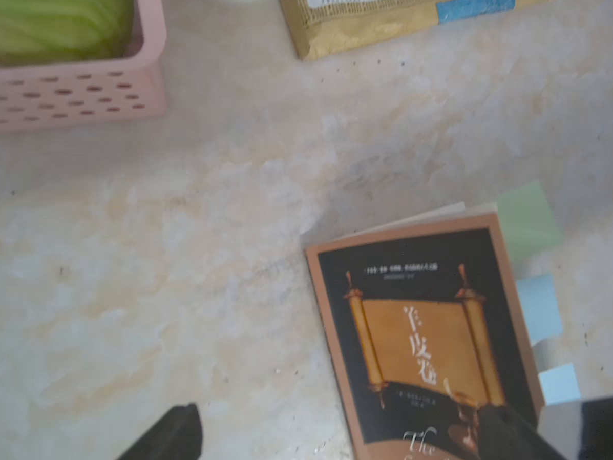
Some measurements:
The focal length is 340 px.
Tell me which way the book should move sideways to be centred in the frame. -> left
Moving the blue sticky note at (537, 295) toward the book: is that a move to the left or to the right in this view? -> left
The book is where the blue sticky note needs to go. Does it have to move closer to the camera or farther from the camera? -> closer
